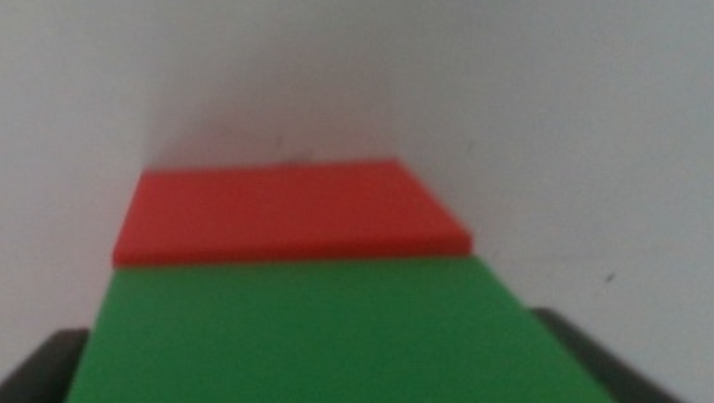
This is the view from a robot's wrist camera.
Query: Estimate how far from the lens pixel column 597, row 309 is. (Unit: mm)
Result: 177 millimetres
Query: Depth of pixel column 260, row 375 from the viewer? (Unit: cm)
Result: 9.2 centimetres
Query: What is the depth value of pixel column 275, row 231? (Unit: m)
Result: 0.133 metres
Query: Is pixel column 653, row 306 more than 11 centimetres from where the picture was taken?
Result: Yes
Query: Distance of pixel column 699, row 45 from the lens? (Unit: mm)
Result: 167 millimetres
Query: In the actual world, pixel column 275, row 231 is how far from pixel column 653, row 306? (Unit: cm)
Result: 8.6 centimetres
